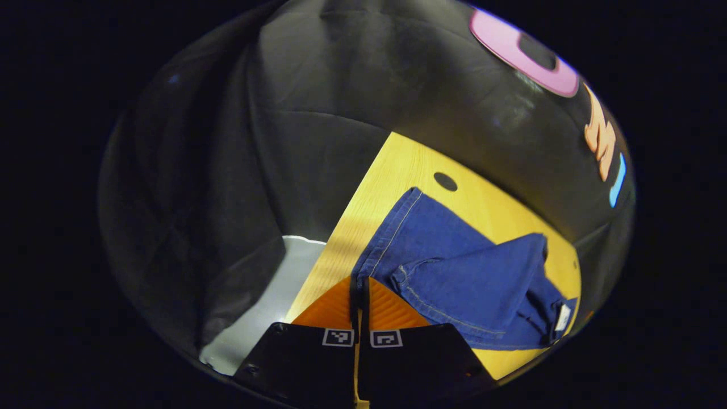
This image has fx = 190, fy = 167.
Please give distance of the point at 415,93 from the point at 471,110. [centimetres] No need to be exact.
About 12 centimetres apart.

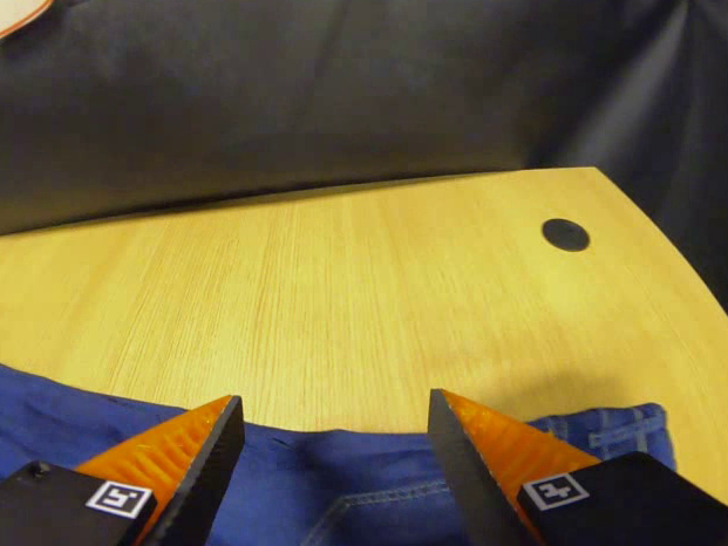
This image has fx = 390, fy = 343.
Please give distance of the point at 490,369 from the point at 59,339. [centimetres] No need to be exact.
About 40 centimetres apart.

